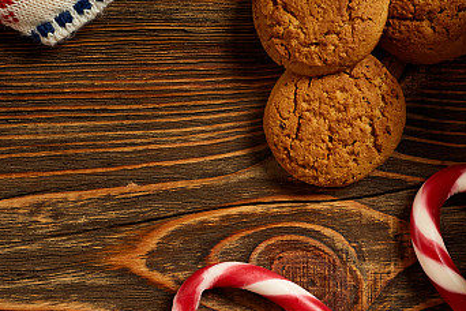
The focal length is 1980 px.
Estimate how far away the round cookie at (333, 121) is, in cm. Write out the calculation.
Edges: (262, 121), (405, 121)
Physical size ~ 5.7 cm
Apparent size = 405 - 262 = 143 px
Distance = focal length * physical size / apparent size = 1980 * 5.7 / 143 = 78.9 cm
